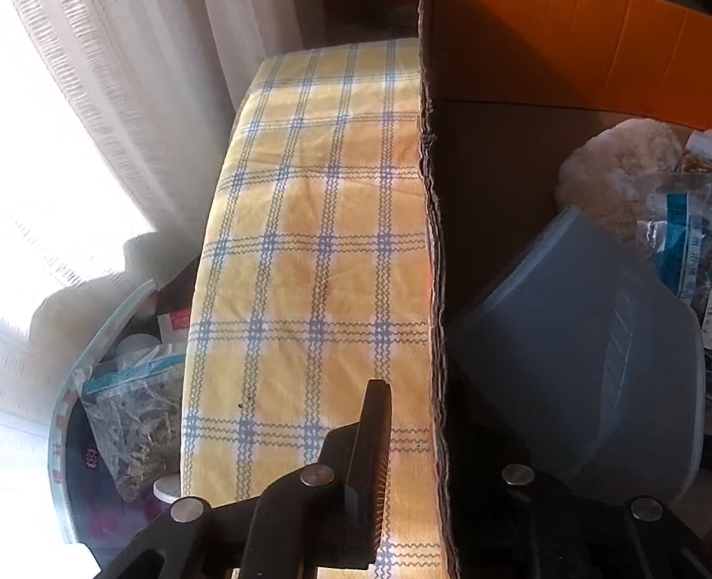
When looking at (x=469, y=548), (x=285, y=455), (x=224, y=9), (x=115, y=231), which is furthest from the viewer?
(x=115, y=231)

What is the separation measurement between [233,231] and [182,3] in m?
0.228

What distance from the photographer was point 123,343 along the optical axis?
1.519ft

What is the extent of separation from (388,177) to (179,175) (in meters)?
0.274

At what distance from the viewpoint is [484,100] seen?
8.94 inches

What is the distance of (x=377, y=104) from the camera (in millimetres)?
279

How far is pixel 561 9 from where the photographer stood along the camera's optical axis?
6.37 inches

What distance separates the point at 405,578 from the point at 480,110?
25.1 cm

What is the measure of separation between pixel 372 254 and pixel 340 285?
24mm

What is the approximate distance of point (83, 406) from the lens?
41.6cm

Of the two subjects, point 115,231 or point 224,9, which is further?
point 115,231

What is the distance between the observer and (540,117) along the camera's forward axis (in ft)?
0.716

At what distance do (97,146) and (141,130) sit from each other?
1.79 inches

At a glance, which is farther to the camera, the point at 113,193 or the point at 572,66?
the point at 113,193

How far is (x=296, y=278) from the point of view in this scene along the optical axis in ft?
0.767

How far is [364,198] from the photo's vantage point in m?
0.250

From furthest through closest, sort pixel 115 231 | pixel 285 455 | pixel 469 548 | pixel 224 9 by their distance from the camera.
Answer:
1. pixel 115 231
2. pixel 224 9
3. pixel 285 455
4. pixel 469 548

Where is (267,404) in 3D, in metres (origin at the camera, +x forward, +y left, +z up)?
(0.205, 0.046, -0.057)

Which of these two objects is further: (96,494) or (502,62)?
(96,494)

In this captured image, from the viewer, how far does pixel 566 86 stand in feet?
0.668

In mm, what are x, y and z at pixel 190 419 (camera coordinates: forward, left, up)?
(211, 92, -68)

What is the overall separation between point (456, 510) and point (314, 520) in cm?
2.7

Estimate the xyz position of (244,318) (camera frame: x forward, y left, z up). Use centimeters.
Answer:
(22.9, 6.2, -1.5)
